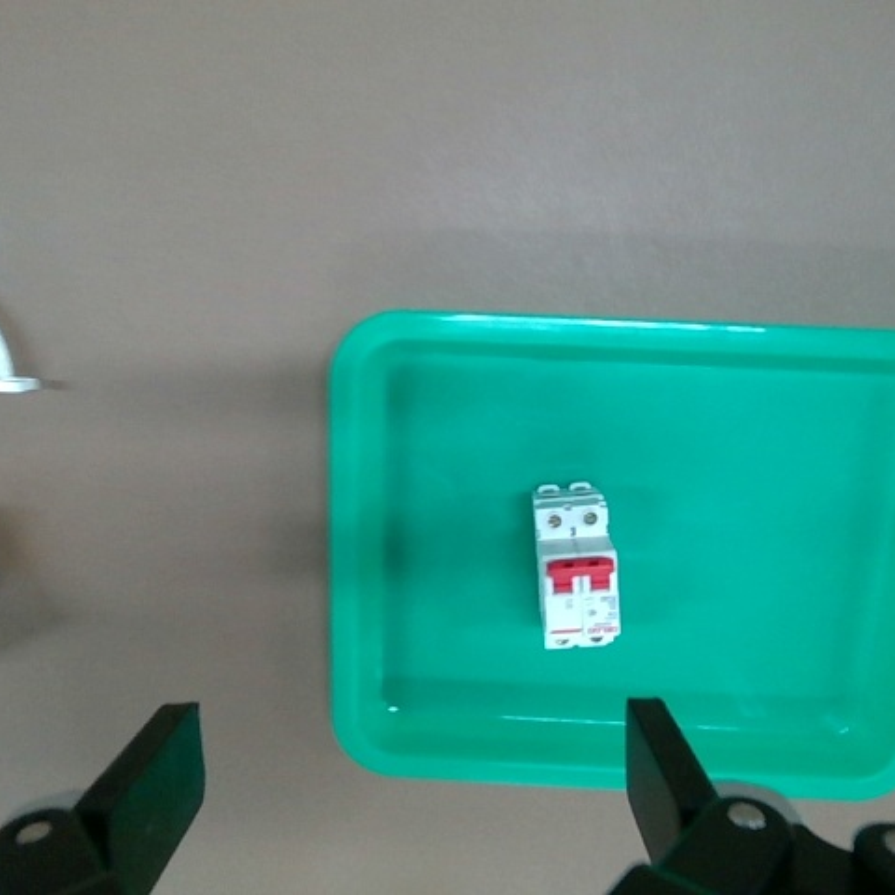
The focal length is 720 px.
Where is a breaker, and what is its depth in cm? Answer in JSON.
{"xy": [575, 593], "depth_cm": 34.3}
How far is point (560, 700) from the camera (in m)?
0.429
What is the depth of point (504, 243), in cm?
37.3
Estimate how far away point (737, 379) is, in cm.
38.3
